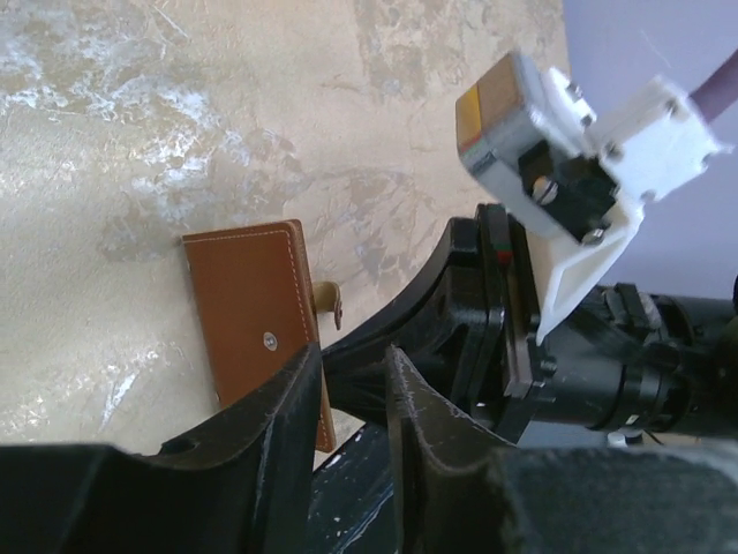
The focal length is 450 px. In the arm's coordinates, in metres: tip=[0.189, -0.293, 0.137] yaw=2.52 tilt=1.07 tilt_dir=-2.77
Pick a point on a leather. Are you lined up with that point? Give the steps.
Leather: pixel (249, 271)
Spot straight below the gripper: (189, 323)
Offset right in the picture ≈ 0.003 m
Offset up in the picture ≈ 0.027 m
Picture right, in the arm's axes = (cos(yaw), sin(yaw)) = (cos(2.52), sin(2.52)) = (-0.813, 0.582)
Picture up, in the arm's axes = (-sin(yaw), cos(yaw)) = (-0.582, -0.813)
Move = offset right × picture right + offset up × picture up = 0.003 × (-0.813, 0.582) + 0.027 × (-0.582, -0.813) = (-0.018, -0.020) m
Goal = tip + move = (0.189, -0.293) + (-0.018, -0.020) = (0.171, -0.313) m
Length of the move = √((-0.018)² + (-0.020)²) = 0.027 m
Lined up (within 0.02 m)? 0.027 ≥ 0.02, so no
